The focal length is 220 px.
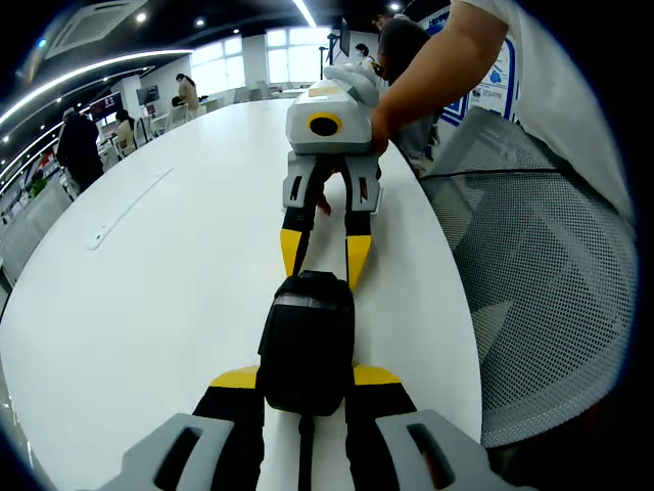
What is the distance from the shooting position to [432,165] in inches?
13.87

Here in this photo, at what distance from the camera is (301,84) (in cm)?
390.5

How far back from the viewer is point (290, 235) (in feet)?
0.656

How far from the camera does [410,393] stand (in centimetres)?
13.7

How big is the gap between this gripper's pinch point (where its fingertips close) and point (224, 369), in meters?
0.091

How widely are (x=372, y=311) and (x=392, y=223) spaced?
13.9 cm

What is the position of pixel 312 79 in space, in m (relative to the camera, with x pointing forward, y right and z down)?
(3.794, -0.071, -4.279)

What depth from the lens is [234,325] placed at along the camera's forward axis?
0.584ft

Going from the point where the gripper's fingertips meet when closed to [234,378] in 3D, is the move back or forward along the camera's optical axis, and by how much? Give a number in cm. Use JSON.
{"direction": "back", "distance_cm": 3.1}

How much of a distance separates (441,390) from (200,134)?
39.96 inches

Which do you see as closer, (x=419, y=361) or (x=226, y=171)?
(x=419, y=361)

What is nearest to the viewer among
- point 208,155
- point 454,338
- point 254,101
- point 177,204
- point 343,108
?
point 343,108

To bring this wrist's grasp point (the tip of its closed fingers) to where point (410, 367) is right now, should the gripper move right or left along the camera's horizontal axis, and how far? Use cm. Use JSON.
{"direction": "right", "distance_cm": 7.6}

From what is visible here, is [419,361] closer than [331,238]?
Yes

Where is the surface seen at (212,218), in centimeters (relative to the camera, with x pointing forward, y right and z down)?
(28.4, -14.9, -6.1)

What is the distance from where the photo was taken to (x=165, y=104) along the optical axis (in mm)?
2799

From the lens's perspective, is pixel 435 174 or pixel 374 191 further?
pixel 435 174

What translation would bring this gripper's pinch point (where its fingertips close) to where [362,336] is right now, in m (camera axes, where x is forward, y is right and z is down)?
(0.058, 0.037, 0.006)

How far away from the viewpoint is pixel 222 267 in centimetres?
22.3

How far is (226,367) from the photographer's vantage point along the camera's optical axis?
152 millimetres

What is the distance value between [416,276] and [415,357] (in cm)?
9.1

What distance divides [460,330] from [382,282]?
0.097 metres

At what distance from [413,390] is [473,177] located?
1.034ft

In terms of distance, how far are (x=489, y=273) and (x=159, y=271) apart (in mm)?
404

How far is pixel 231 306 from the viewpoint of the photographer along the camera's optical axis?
0.628 feet

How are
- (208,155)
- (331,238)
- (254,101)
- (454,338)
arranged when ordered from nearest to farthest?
1. (454,338)
2. (331,238)
3. (208,155)
4. (254,101)

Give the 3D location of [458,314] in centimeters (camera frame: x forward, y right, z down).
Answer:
(18.2, 14.7, 5.6)
